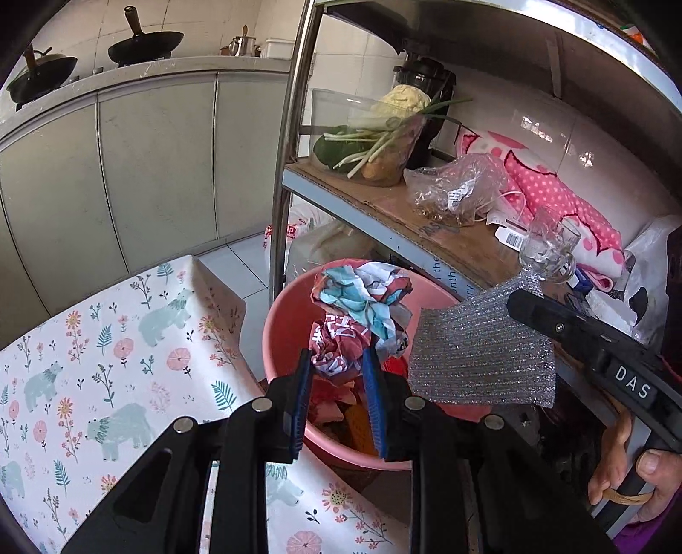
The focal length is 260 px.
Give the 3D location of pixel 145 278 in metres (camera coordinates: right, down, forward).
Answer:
(-0.198, -0.012, 0.216)

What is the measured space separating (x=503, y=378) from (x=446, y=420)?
0.351 ft

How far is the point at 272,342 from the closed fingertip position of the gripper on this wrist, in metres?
0.090

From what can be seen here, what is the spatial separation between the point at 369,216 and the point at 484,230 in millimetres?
196

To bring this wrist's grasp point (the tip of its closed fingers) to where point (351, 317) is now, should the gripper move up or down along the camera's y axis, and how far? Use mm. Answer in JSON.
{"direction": "up", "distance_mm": 23}

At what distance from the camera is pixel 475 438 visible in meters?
0.060

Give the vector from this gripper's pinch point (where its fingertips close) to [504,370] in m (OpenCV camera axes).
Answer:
(0.109, 0.018, 0.012)

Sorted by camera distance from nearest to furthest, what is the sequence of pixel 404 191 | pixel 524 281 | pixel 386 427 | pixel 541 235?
pixel 386 427, pixel 524 281, pixel 541 235, pixel 404 191

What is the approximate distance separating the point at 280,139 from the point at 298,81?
0.123 meters

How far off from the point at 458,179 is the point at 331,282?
29.2cm

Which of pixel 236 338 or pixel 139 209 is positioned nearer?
pixel 236 338

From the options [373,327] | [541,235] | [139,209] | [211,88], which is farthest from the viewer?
[139,209]

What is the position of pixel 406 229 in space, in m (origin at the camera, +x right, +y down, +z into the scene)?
(0.092, -0.084, 0.348)

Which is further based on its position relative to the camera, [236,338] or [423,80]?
[423,80]

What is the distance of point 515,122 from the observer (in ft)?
1.383

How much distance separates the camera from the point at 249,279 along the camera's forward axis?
0.947m

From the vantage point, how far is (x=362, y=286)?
12.0 cm

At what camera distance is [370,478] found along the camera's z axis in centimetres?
31.9

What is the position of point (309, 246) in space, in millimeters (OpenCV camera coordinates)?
(-62, -89, 531)

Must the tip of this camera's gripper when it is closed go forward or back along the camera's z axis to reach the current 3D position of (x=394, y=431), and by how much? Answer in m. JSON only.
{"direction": "back", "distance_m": 0.061}

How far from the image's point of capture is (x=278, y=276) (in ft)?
2.163

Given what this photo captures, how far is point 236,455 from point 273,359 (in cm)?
13.8

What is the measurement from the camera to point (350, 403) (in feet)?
1.089

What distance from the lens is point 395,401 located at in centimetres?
8.0

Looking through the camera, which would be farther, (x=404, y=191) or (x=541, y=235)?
(x=404, y=191)

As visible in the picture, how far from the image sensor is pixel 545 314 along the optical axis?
0.353 feet

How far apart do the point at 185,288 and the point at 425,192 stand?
31.4 cm
